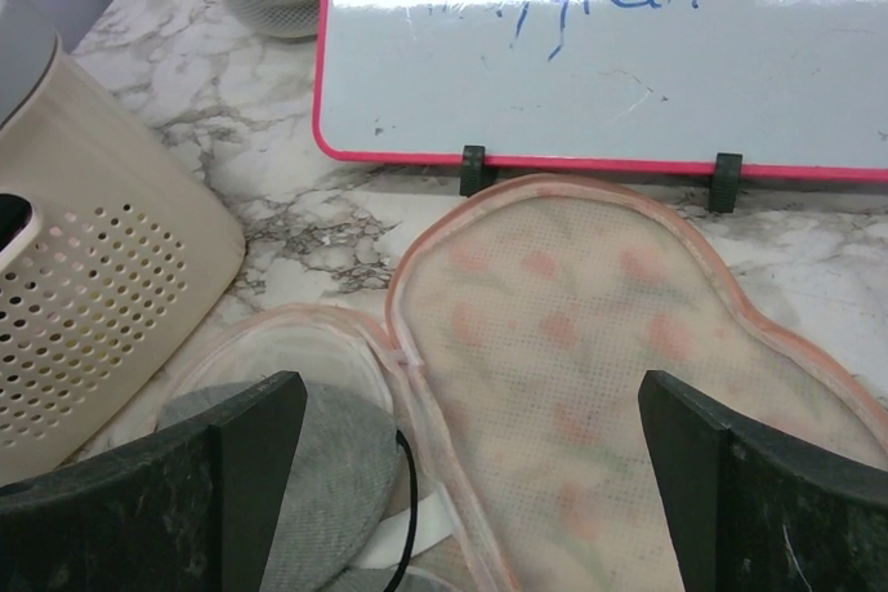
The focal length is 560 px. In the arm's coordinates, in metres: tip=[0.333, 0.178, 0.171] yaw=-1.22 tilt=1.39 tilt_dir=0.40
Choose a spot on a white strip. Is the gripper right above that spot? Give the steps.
White strip: at (382, 553)
Spot straight below the gripper: (563, 494)
Error right in the image ~ -0.088 m
Error up in the image ~ -0.026 m
Image right, in the arm's axes = (cos(yaw), sin(yaw)) = (cos(-1.22), sin(-1.22)) = (0.344, -0.939)
Image up, in the arm's axes = (-sin(yaw), cos(yaw)) = (0.939, 0.344)
Move = error right * image right + error up * image up = -0.088 * (0.344, -0.939) + (-0.026) * (0.939, 0.344) = (-0.055, 0.074) m
New position = tip + move = (0.333, 0.178) + (-0.055, 0.074) = (0.278, 0.252) m
Length of the move = sqrt((-0.055)**2 + 0.074**2) = 0.092 m
Lined up (within 0.02 m)? 0.092 >= 0.02, so no
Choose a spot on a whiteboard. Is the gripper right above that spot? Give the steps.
Whiteboard: at (844, 89)
Spot straight below the gripper: (563, 494)
Error right in the image ~ 0.167 m
Error up in the image ~ 0.177 m
Image right, in the arm's axes = (cos(yaw), sin(yaw)) = (cos(-1.22), sin(-1.22)) = (0.344, -0.939)
Image up, in the arm's axes = (-sin(yaw), cos(yaw)) = (0.939, 0.344)
Move = error right * image right + error up * image up = 0.167 * (0.344, -0.939) + 0.177 * (0.939, 0.344) = (0.224, -0.096) m
New position = tip + move = (0.333, 0.178) + (0.224, -0.096) = (0.557, 0.082) m
Length of the move = sqrt(0.224**2 + (-0.096)**2) = 0.244 m
Lined up (within 0.02 m)? 0.244 >= 0.02, so no
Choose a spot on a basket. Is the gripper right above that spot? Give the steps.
Basket: at (70, 319)
Spot straight below the gripper: (563, 494)
Error right in the image ~ -0.262 m
Error up in the image ~ 0.097 m
Image right, in the arm's axes = (cos(yaw), sin(yaw)) = (cos(-1.22), sin(-1.22)) = (0.344, -0.939)
Image up, in the arm's axes = (-sin(yaw), cos(yaw)) = (0.939, 0.344)
Move = error right * image right + error up * image up = -0.262 * (0.344, -0.939) + 0.097 * (0.939, 0.344) = (0.001, 0.279) m
New position = tip + move = (0.333, 0.178) + (0.001, 0.279) = (0.334, 0.457) m
Length of the move = sqrt(0.001**2 + 0.279**2) = 0.279 m
Lined up (within 0.02 m)? 0.279 >= 0.02, so no
